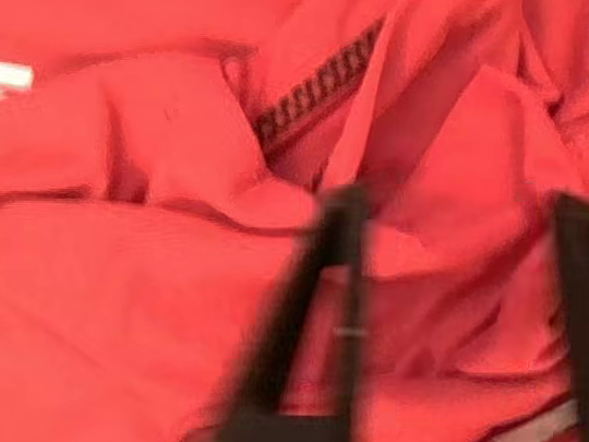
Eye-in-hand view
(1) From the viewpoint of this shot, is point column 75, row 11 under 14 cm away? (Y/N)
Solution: N
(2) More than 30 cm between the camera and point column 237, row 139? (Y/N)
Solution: N
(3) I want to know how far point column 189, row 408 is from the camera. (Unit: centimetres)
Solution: That's 16.8 cm.
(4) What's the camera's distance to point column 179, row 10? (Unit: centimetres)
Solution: 18.1 cm from the camera.
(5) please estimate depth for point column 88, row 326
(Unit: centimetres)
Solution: That's 16.8 cm.
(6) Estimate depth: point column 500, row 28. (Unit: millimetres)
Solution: Roughly 145 mm.
